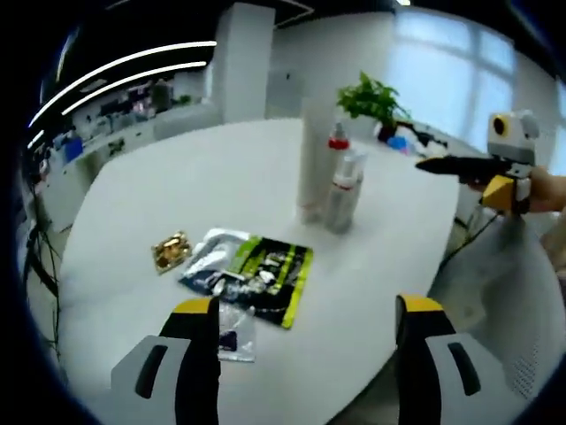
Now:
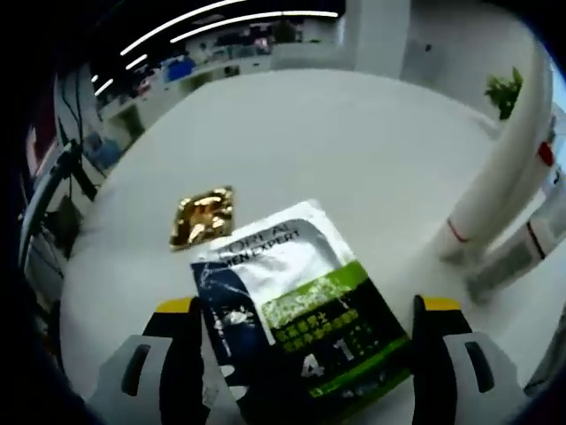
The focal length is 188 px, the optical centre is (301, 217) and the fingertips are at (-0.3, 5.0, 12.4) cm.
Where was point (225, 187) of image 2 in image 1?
[179, 232]
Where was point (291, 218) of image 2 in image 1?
[217, 234]
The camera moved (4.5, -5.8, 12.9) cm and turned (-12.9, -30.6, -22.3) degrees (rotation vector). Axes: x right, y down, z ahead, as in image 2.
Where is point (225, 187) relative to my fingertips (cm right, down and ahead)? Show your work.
Same point in image 1: (179, 232)
Lens distortion: too large to triangulate
Estimated depth: about 18.3 cm
Right of the camera: about -7.8 cm
Down from the camera: about -3.2 cm
From the fingertips = (right, down, depth) - fingertips = (-7.8, -3.2, 18.3) - (-0.3, 5.0, 12.4) = (-7.5, -8.2, 5.9) cm
Between the fingers? no
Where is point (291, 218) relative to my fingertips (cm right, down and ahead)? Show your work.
Same point in image 1: (217, 234)
Lens distortion: too large to triangulate
Estimated depth: about 15.7 cm
Right of the camera = (x - centre x) * depth / focal length = (291 - 301) * 15.7 / 188 = -0.8 cm
Down from the camera = (y - centre y) * depth / focal length = (218 - 217) * 15.7 / 188 = 0.1 cm
From the fingertips = (right, down, depth) - fingertips = (-0.8, 0.1, 15.7) - (-0.3, 5.0, 12.4) = (-0.5, -4.9, 3.3) cm
Between the fingers? no
